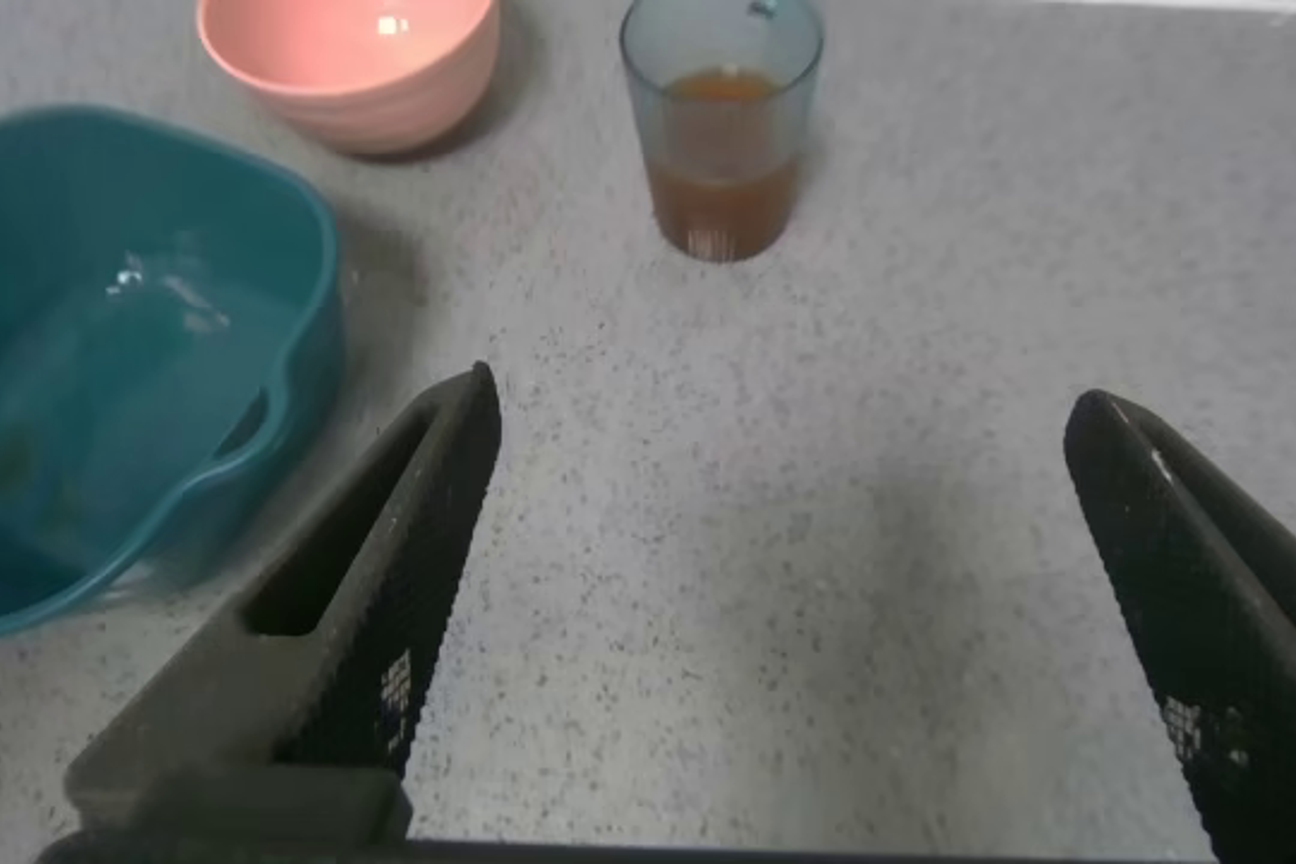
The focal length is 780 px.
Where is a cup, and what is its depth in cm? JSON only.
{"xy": [721, 121], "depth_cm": 30.8}
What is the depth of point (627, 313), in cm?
38.5
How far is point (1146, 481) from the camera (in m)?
0.100
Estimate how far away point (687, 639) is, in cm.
31.6
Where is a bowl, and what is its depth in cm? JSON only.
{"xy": [346, 58], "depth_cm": 44.3}
